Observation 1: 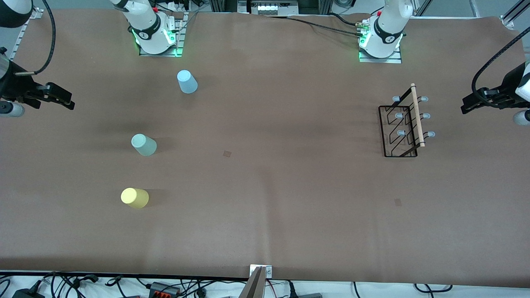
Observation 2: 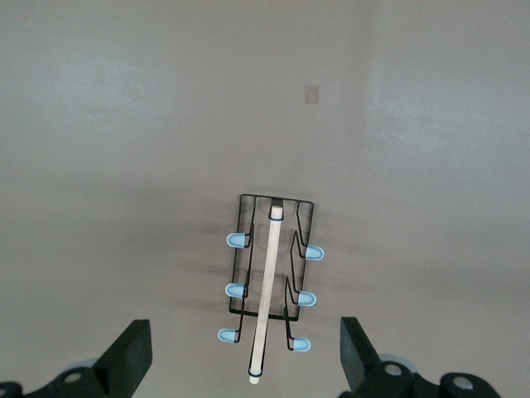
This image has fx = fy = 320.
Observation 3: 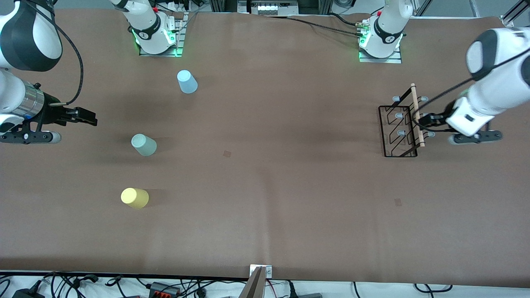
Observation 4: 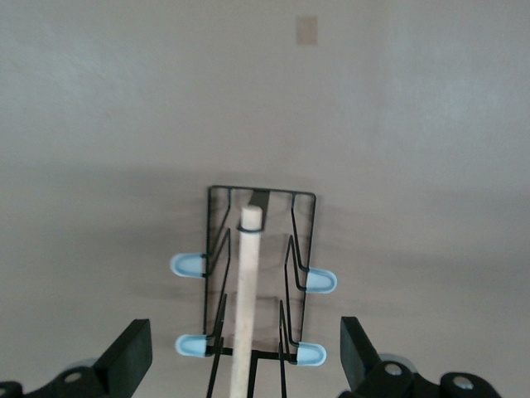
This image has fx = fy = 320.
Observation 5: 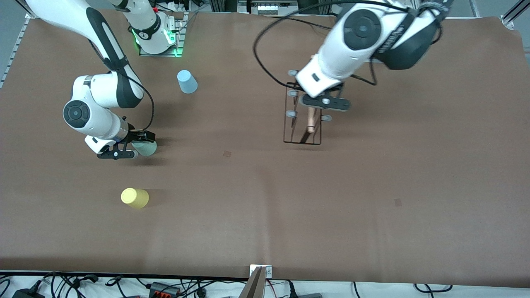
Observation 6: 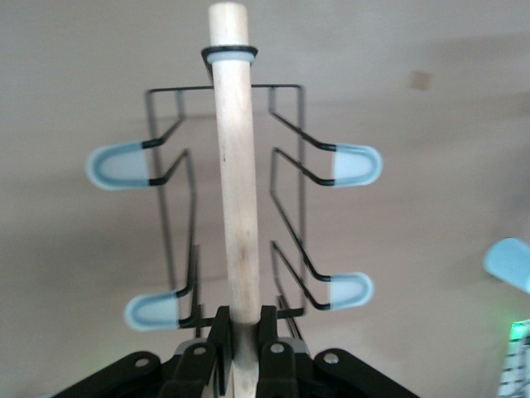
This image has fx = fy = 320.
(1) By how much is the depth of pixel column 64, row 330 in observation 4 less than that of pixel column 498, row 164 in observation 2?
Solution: 9.9cm.
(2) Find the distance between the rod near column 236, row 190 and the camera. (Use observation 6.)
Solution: 12.9cm.
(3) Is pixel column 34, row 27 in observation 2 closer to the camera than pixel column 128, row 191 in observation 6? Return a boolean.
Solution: False
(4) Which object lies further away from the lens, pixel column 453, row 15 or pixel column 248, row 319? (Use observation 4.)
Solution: Pixel column 453, row 15.
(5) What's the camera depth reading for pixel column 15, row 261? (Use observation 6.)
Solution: 46.0cm.
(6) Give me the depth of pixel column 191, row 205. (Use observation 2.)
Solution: 58.3cm.
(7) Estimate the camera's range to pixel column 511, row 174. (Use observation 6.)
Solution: 52.3cm.
